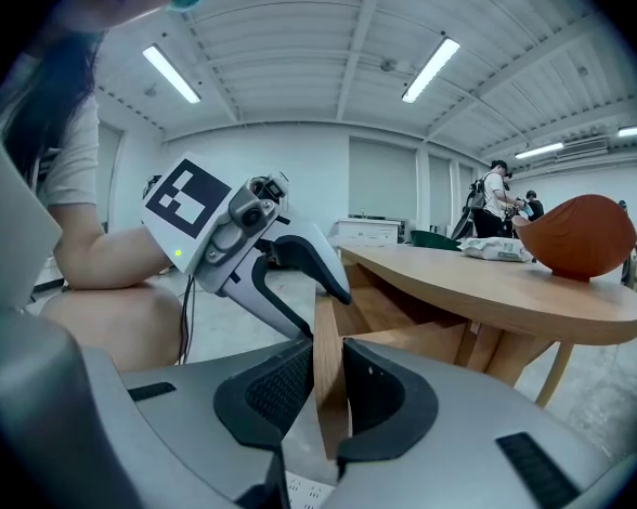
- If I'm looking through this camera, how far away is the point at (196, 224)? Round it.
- 0.1 meters.
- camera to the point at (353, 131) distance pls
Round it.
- 2.8 meters.
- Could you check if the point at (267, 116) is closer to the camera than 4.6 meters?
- Yes.
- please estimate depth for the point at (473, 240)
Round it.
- 0.3 meters.
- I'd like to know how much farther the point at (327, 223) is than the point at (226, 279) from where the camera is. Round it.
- 2.8 meters.
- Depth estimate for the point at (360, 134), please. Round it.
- 2.8 meters.
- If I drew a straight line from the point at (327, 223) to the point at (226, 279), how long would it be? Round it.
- 2.9 meters.
